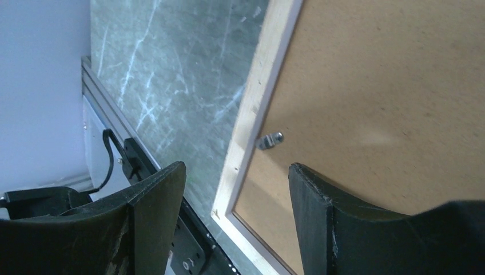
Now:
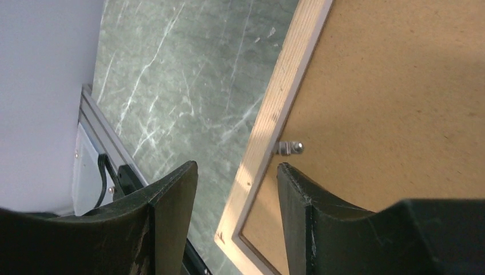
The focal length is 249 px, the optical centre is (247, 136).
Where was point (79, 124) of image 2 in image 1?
[84, 96]
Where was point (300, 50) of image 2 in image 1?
[277, 42]
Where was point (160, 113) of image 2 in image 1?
[157, 89]
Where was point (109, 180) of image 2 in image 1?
[116, 153]
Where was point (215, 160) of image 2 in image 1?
[210, 138]
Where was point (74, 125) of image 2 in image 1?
[78, 97]
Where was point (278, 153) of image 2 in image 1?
[261, 141]
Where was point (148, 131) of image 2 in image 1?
[148, 107]
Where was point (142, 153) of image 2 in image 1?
[144, 128]
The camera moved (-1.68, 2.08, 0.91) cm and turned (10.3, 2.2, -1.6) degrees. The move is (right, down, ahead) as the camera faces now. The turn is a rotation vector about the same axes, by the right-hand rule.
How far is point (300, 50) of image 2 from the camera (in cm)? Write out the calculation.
Same point in image 1: (277, 42)
Lens distortion: small
With the camera's turn undone = (277, 42) rotated by (-10.3, -2.2, 1.6) degrees = (268, 91)
Disparity in y = 91 - 50 = 41 px
Pixels from centre = 91 - 136 = -45 px
Depth = (focal length * move down - pixels from centre * move ahead) / disparity = (249 * 2.08 - (-45) * 0.91) / 41 = (517.92 - (-40.95)) / 41 = 558.87 / 41 = 13.6 cm
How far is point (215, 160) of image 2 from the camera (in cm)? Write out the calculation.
Same point in image 1: (210, 138)
Lens distortion: small
With the camera's turn undone = (210, 138) rotated by (-10.3, -2.2, 1.6) degrees = (199, 182)
Disparity in y = 182 - 160 = 22 px
Pixels from centre = 182 - 136 = 46 px
Depth = (focal length * move down - pixels from centre * move ahead) / disparity = (249 * 2.08 - 46 * 0.91) / 22 = (517.92 - 41.86) / 22 = 476.06 / 22 = 21.6 cm
